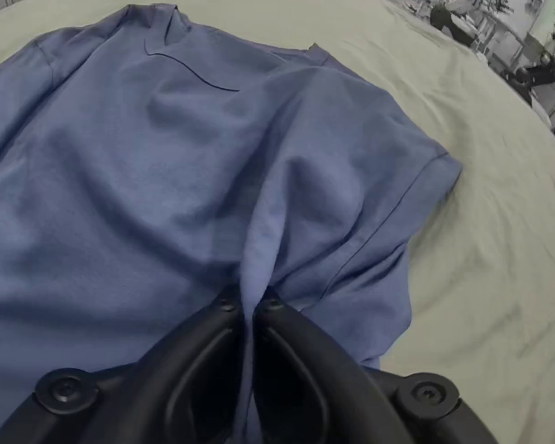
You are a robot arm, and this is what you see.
1. How much more distant than the spot at pixel <132, 370> is the spot at pixel <375, 242>? No need to be exact.
7 cm
2. The spot at pixel <306, 346>: more than 20 cm from the lens or not? Yes or no?
No
3. Compute the depth of the spot at pixel <34, 175> in camera coordinates. No need to be exact.
11 cm
